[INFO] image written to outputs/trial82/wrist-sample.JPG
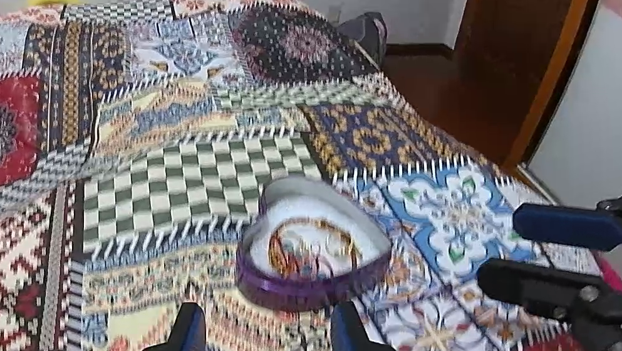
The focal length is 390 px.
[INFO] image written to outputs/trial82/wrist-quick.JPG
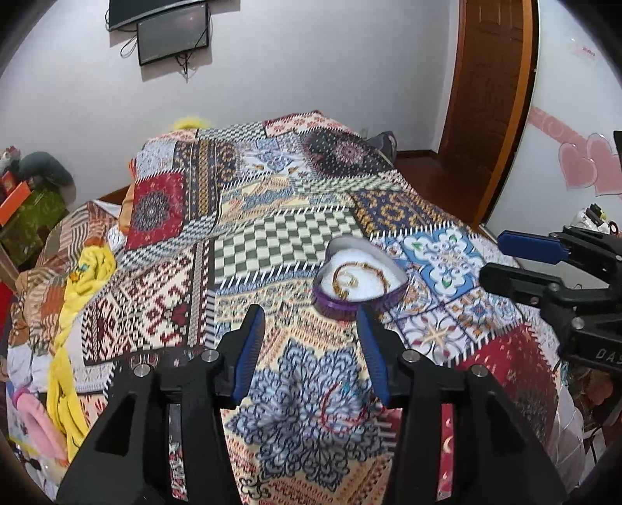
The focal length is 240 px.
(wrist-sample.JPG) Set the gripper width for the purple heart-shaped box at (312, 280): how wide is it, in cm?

9.2

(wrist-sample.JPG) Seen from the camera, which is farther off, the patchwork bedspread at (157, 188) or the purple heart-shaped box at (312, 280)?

patchwork bedspread

